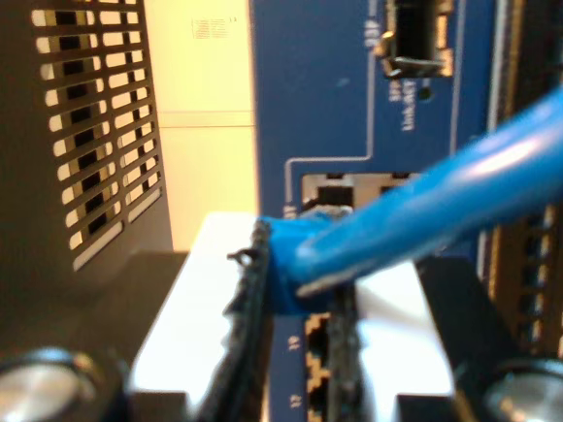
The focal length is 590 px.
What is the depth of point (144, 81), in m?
0.488
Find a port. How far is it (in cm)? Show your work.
Location: (413, 48)
Endpoints: (380, 39), (447, 39)
Apparent size = 447 − 380 = 67 px
True size ≈ 1.2 cm
Distance = focal length × true size ÷ apparent size = 590 × 1.2 ÷ 67 = 10.6 cm
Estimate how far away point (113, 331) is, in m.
0.072
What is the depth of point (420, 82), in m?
0.108
